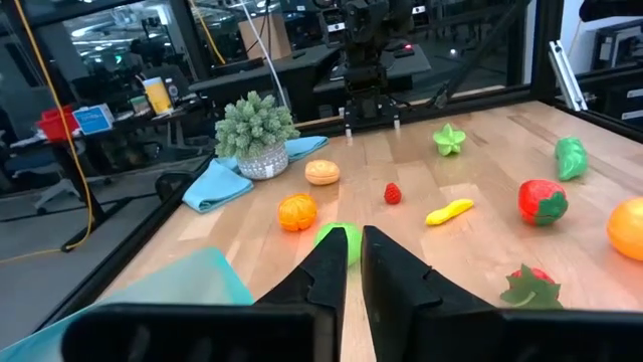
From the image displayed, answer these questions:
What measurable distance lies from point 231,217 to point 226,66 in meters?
0.807

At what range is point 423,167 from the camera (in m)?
0.509

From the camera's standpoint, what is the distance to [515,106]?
0.672m

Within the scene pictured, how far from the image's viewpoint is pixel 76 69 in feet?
11.072

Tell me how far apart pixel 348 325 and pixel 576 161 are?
33.8 cm

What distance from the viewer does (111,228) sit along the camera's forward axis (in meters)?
2.526

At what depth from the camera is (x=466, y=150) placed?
1.745ft

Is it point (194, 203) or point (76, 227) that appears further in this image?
point (76, 227)

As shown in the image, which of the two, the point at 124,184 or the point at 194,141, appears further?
the point at 124,184

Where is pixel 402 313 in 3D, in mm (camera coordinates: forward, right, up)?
(64, 15, -25)

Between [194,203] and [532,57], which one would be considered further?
[532,57]

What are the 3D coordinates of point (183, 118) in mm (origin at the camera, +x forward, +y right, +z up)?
(1885, -823, 385)

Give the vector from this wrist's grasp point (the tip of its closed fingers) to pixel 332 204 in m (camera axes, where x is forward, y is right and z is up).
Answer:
(0.354, 0.000, -0.010)

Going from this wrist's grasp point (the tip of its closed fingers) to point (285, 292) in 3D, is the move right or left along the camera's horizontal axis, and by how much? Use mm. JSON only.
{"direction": "left", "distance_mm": 18}

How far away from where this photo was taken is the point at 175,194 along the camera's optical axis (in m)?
0.585

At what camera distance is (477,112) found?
0.690 m

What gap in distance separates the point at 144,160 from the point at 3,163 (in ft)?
4.579

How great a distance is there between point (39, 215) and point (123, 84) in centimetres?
153.0

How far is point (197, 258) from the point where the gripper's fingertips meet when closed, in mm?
237

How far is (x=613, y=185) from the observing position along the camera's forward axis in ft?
1.199

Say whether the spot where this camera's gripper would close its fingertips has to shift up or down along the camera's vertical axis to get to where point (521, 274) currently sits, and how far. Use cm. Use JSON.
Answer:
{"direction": "down", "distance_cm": 5.0}

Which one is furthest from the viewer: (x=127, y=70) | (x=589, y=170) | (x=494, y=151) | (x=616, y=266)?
(x=127, y=70)

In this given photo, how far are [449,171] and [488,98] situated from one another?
0.326 m

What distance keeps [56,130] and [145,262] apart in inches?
87.27

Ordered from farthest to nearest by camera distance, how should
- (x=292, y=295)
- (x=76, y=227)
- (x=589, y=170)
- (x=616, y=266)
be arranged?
(x=76, y=227), (x=589, y=170), (x=616, y=266), (x=292, y=295)

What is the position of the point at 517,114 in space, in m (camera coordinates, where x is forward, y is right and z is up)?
(0.629, 0.377, 0.137)

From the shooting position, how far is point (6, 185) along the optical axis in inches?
138.90
